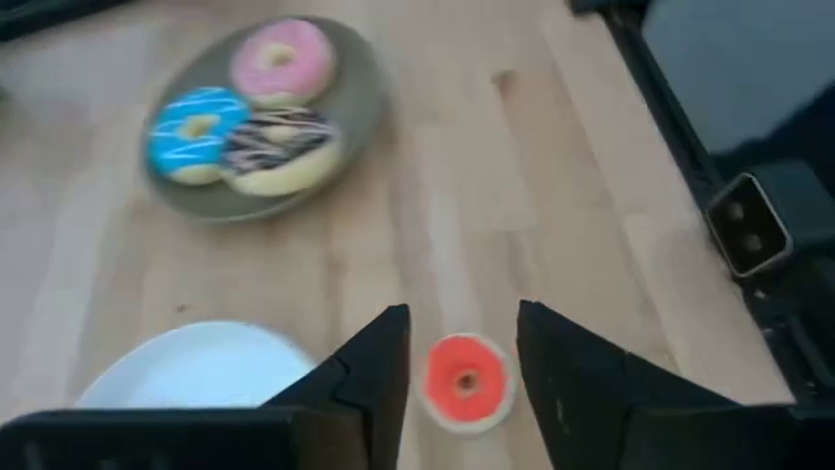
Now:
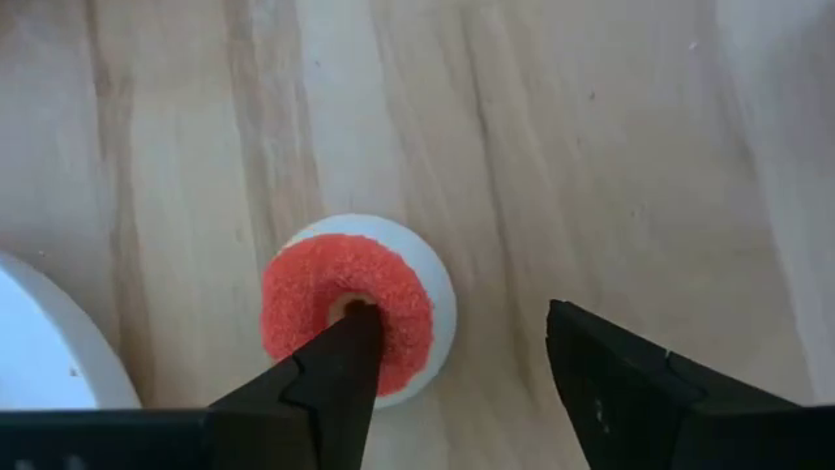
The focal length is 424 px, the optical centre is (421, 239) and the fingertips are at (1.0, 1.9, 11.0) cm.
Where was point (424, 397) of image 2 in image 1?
[497, 430]
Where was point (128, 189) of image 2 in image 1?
[339, 314]
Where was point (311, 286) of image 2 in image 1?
[446, 365]
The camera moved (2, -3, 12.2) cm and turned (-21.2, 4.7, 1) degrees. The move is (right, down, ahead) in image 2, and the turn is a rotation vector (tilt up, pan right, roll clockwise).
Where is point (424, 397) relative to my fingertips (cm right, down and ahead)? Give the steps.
In image 1: (497, 430)
Lens distortion: small
With the camera's turn undone = (497, 430) rotated by (21.2, -4.7, -1) degrees = (458, 260)
Disparity in y = 260 - 397 = -137 px
Pixels from centre = 260 - 239 = 21 px
Depth = (focal length * move down - pixels from centre * move ahead) / disparity = (424 * (-3) - 21 * 12.2) / (-137) = (-1272 - 256.2) / (-137) = -1528.2 / (-137) = 11.2 cm
Right of the camera = (x - centre x) * depth / focal length = (424 - 421) * 11.2 / 424 = 0.1 cm
Down from the camera = (y - centre y) * depth / focal length = (397 - 239) * 11.2 / 424 = 4.2 cm
Offset = (right, down, depth) - fingertips = (0.1, 4.2, 11.2) - (1.0, 1.9, 11.0) = (-0.9, 2.3, 0.2) cm
Is that point where the fingertips would close? no
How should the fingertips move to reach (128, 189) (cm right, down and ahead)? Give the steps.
In image 1: (339, 314)
Lens distortion: small
With the camera's turn undone = (339, 314) rotated by (21.2, -4.7, -1) degrees = (302, 157)
Disparity in x = 302 - 128 = 174 px
Pixels from centre = 302 - 421 = -119 px
Depth = (focal length * move right - pixels from centre * move ahead) / disparity = (424 * 2 - (-119) * 12.2) / 174 = (848 - (-1451.8)) / 174 = 2299.8 / 174 = 13.2 cm
Right of the camera = (x - centre x) * depth / focal length = (128 - 421) * 13.2 / 424 = -9.1 cm
Down from the camera = (y - centre y) * depth / focal length = (189 - 239) * 13.2 / 424 = -1.6 cm
Offset = (right, down, depth) - fingertips = (-9.1, -1.6, 13.2) - (1.0, 1.9, 11.0) = (-10.1, -3.5, 2.2) cm
Is that point where the fingertips would close? no
